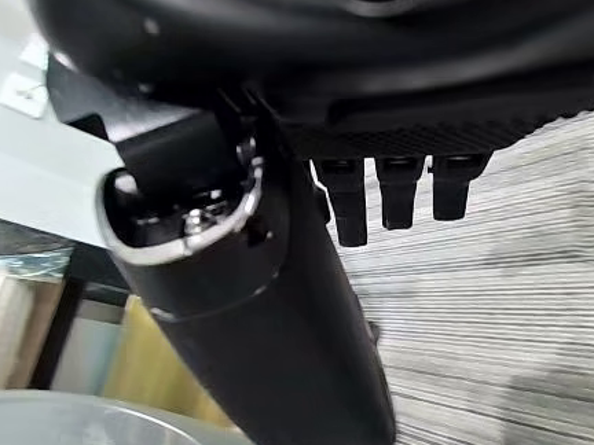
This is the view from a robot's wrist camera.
more distant of pixel <142, 51> / pixel <281, 386>: pixel <281, 386>
depth of pixel <301, 360>: 3 inches
viewer distance to pixel <402, 117>: 2 inches
